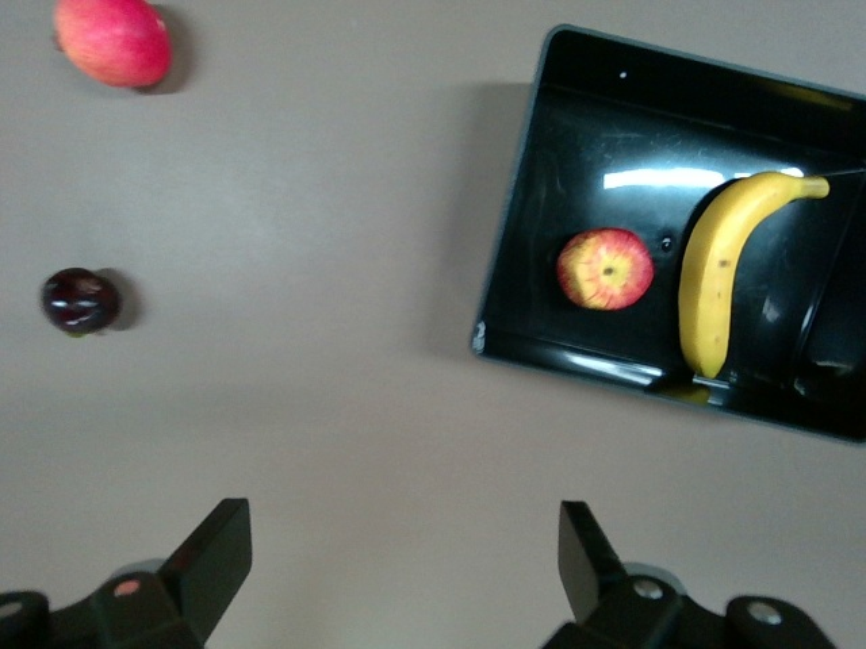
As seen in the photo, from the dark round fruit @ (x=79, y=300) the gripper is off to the right.
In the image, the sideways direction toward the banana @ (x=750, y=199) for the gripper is right.
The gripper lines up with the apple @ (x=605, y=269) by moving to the right.
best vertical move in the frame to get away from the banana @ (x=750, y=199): down
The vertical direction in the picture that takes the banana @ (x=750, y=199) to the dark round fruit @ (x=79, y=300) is down.
